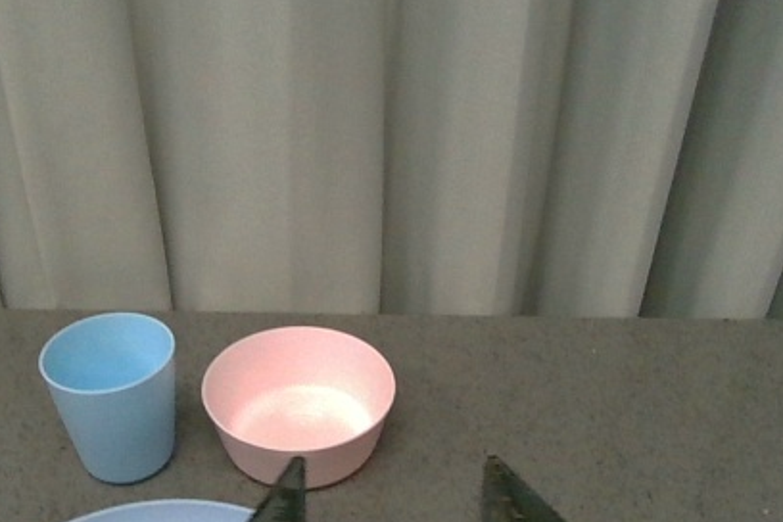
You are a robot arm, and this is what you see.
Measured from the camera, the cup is 474 mm away.
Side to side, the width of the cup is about 67 mm.
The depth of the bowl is 527 mm.
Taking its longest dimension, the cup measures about 101 mm.
